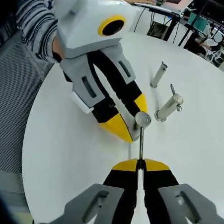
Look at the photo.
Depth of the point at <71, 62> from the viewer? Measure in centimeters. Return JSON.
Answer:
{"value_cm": 9.8}
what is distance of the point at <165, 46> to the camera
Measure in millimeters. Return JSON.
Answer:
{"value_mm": 355}
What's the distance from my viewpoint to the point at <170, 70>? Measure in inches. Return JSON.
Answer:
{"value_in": 10.5}
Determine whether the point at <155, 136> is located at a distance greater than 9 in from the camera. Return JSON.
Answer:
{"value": false}
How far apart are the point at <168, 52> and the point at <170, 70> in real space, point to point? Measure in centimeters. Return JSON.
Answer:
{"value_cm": 13.5}
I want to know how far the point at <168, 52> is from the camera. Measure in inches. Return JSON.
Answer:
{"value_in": 12.9}
